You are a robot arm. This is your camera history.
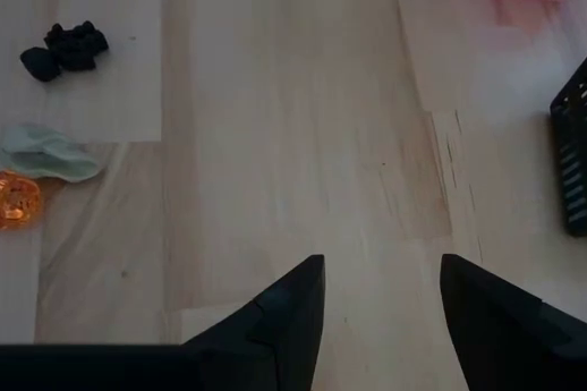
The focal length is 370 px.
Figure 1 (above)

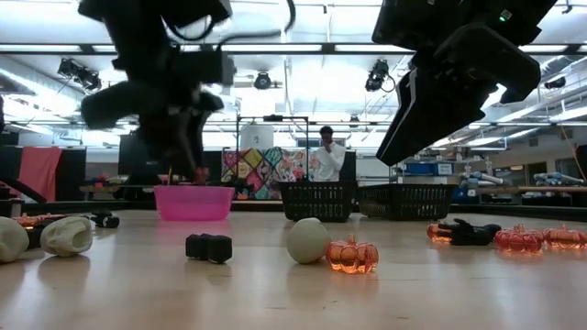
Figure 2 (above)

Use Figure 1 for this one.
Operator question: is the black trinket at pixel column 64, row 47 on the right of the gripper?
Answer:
no
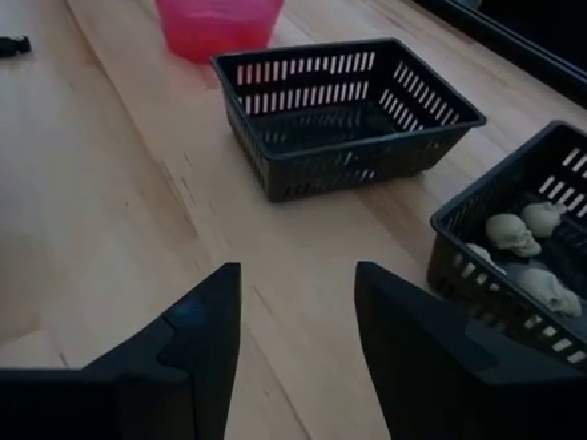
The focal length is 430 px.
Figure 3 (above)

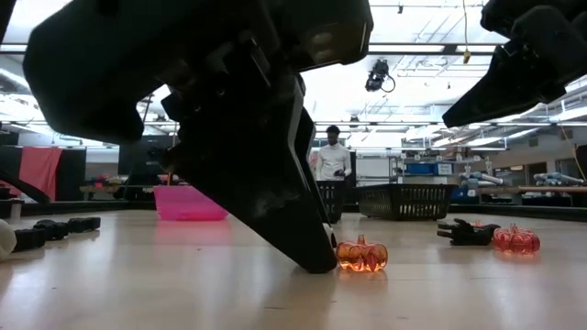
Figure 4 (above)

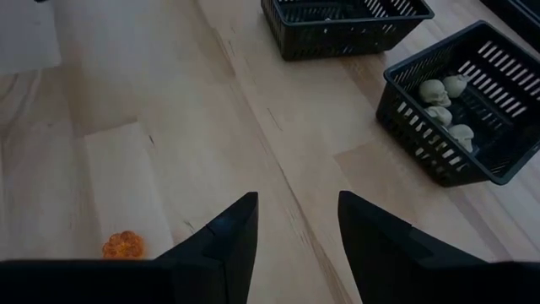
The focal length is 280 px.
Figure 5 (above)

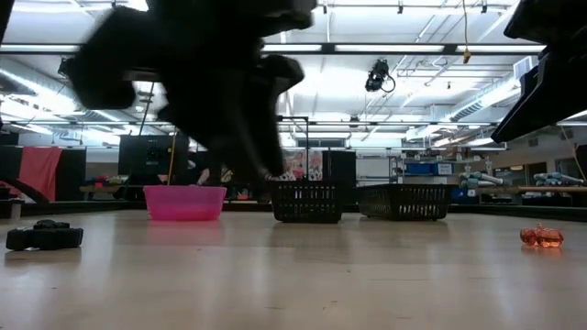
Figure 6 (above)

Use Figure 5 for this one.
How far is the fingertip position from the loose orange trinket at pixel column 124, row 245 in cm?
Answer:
Distance is 12.9 cm.
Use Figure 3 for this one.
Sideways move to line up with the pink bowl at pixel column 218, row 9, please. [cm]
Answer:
4.9 cm to the left or so.
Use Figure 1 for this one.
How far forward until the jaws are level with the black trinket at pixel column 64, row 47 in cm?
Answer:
Estimated 8.6 cm.
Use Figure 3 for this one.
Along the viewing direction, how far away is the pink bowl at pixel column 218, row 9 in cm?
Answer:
The camera is 43.7 cm from the pink bowl at pixel column 218, row 9.
